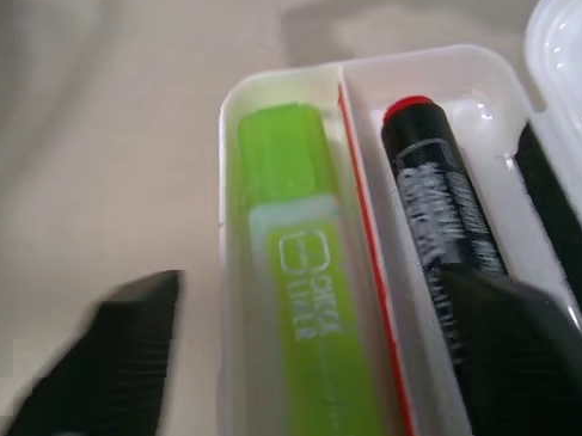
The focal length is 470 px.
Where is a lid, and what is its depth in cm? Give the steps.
Position in the image: (287, 165)
Endpoints: (242, 161), (327, 145)
Span in pixels = sqrt((327 - 242)^2 + (161 - 145)^2) = 86 px
Actual span ≈ 2.7 cm
Depth = focal length * actual span / span in pixels = 470 * 2.7 / 86 = 14.8 cm
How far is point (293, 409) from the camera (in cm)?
10.6
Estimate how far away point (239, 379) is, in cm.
11.6
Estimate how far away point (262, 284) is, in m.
0.125
